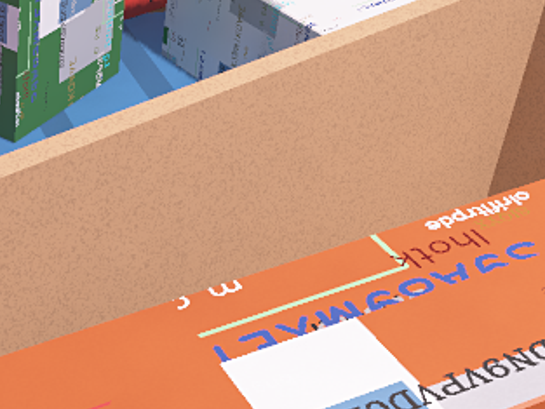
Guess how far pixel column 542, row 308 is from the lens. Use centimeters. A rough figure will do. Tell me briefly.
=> It's roughly 28 cm from the lens.
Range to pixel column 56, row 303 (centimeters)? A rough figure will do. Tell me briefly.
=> That's 37 cm.
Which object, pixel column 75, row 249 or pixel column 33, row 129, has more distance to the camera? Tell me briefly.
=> It would be pixel column 33, row 129.
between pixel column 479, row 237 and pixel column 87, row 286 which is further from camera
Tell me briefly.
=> I think pixel column 87, row 286.
